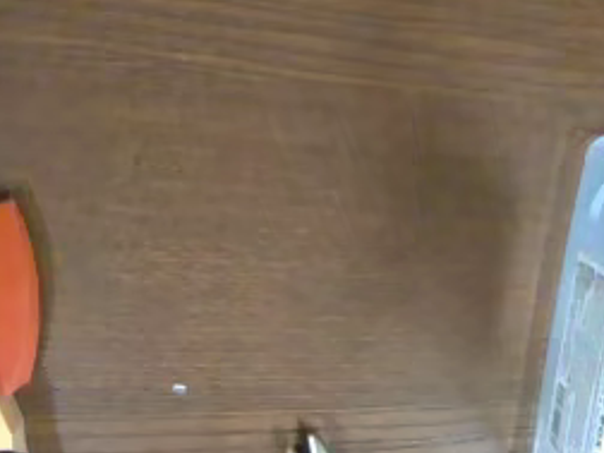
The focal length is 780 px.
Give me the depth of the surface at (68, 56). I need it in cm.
30.7
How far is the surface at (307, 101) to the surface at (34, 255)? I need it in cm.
12.2
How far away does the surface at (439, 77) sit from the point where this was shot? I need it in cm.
31.0
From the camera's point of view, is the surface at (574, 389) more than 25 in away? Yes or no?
no
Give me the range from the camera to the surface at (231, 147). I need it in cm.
31.4
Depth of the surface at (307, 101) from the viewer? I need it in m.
0.311
